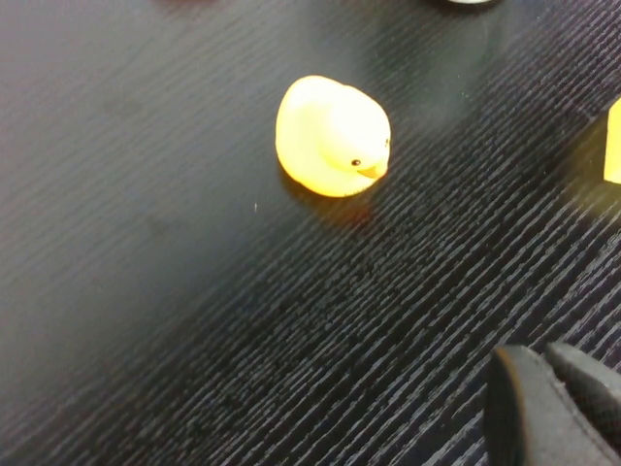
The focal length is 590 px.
camera to the spot at pixel (69,376) longer than camera to the spot at pixel (45,122)? Reply YES or NO.

NO.

camera to the spot at pixel (198,342) longer than camera to the spot at pixel (306,66)? Reply YES or NO.

NO.

So how far away from us is the spot at pixel (17,71) in this picture (cm)? Round it. Just the number.

26

What's the z-distance of the spot at pixel (46,263) from the camera (cm)? Round it. Just the number.

23

